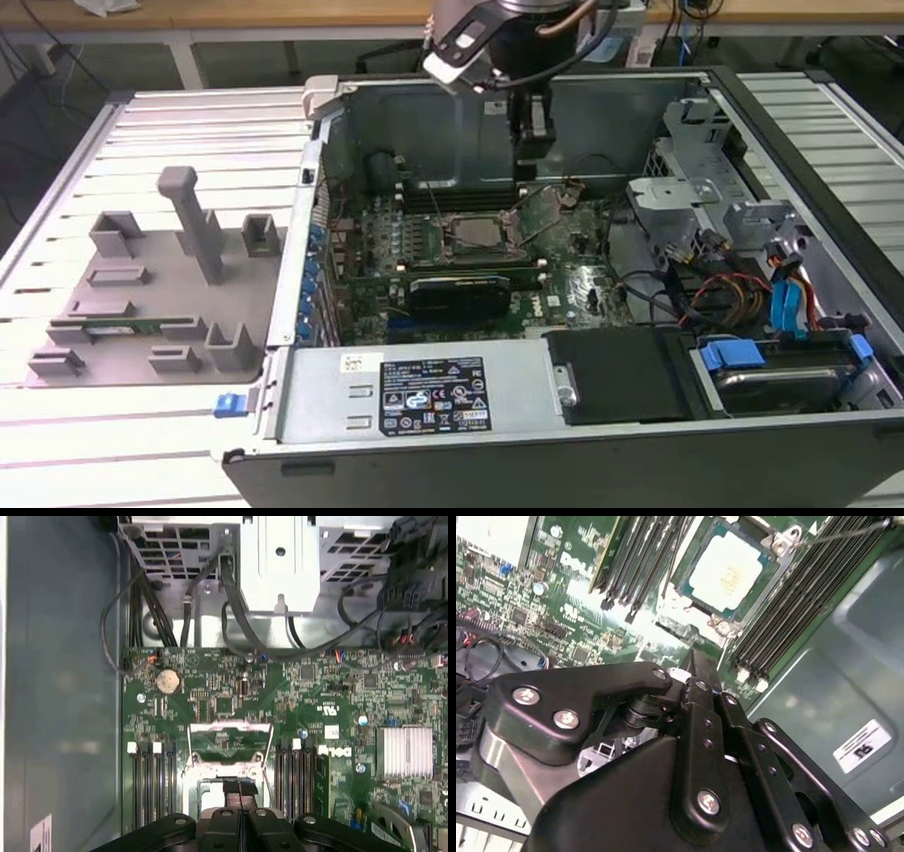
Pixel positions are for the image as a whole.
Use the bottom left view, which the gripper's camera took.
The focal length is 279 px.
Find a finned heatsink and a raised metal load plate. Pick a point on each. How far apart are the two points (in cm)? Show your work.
Finned heatsink: at (404, 752), depth ~ 24.4 cm
Raised metal load plate: at (229, 739), depth ~ 24.7 cm
Difference across the image ~ 15.6 cm
Depth difference = 24.7 - 24.4 = 0.3 cm
Distance = sqrt(difference across the image**2 + depth difference**2) = sqrt(15.6**2 + 0.3**2) = 15.6 cm
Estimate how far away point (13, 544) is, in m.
0.107
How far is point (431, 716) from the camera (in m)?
0.254
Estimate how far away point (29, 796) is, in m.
0.122
